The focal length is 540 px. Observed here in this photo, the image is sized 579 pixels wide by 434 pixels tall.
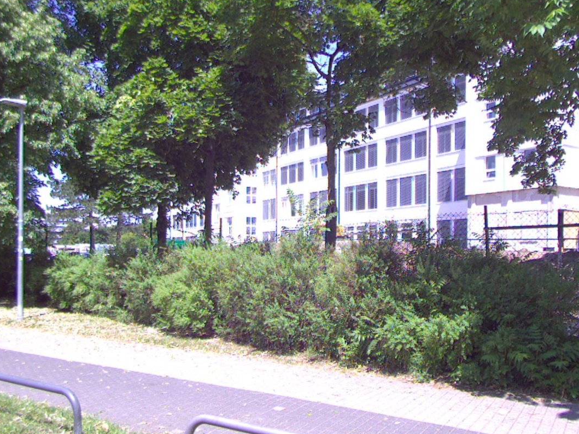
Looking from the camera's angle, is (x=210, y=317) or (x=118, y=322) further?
(x=118, y=322)

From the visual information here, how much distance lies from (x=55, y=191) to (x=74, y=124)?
57647mm

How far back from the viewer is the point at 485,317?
21.8ft

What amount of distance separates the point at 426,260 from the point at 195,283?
396cm

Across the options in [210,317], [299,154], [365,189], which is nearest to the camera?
[210,317]

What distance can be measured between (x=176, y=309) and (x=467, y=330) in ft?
16.3

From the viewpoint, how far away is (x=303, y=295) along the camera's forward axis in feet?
28.2

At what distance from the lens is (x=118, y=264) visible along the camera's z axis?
1157 cm

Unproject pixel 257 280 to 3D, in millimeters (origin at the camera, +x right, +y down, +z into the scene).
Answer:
(-507, 956, 8388)

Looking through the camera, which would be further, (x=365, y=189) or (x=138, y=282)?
(x=365, y=189)

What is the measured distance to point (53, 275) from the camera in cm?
1261

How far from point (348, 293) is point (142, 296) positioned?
557 cm

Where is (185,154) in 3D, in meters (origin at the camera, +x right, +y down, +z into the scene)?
(-3.35, -1.89, 17.25)

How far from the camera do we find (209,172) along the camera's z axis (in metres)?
16.0

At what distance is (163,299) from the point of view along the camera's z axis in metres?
9.63

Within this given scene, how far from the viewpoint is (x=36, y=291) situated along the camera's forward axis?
13.7 meters

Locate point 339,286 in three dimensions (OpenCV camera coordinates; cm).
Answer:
(71, 95, 760)

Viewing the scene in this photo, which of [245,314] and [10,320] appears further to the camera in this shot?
[10,320]

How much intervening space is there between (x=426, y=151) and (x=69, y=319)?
43467mm

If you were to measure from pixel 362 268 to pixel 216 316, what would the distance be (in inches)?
133

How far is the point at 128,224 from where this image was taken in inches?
2593

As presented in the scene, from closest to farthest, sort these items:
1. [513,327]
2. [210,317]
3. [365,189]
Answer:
1. [513,327]
2. [210,317]
3. [365,189]

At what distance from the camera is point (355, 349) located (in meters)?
7.37
